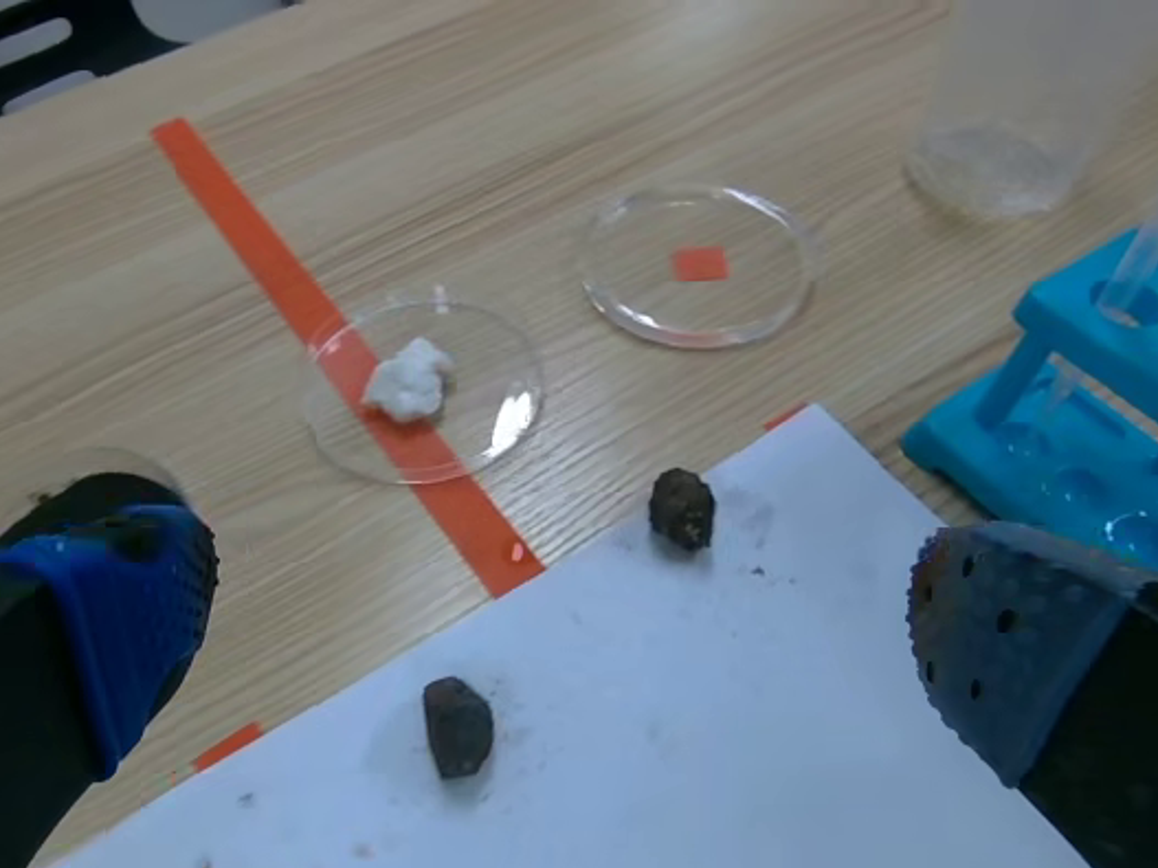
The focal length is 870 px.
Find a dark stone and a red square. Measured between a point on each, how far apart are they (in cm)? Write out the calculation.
Dark stone: pixel (460, 715), depth ≈ 23.7 cm
Red square: pixel (704, 262), depth ≈ 35.5 cm
Difference in the image plane ≈ 19.1 cm
Depth difference = 35.5 - 23.7 = 11.8 cm
Total distance = √(difference in the image plane² + depth difference²) = √(19.1² + 11.8²) = 22.5 cm
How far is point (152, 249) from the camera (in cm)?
38.4
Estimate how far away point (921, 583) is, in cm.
10.6
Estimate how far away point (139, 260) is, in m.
0.381
